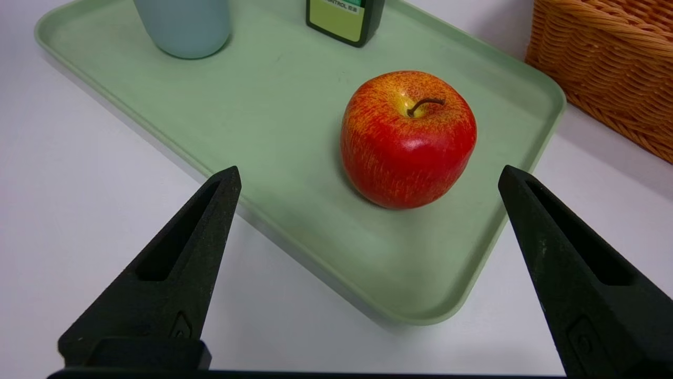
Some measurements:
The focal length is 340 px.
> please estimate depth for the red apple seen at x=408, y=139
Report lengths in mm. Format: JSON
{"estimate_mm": 170}
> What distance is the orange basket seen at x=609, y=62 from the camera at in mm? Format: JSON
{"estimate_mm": 257}
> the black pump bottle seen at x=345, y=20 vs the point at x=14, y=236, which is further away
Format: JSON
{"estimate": "black pump bottle seen at x=345, y=20"}
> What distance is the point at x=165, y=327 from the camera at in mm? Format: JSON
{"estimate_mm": 66}
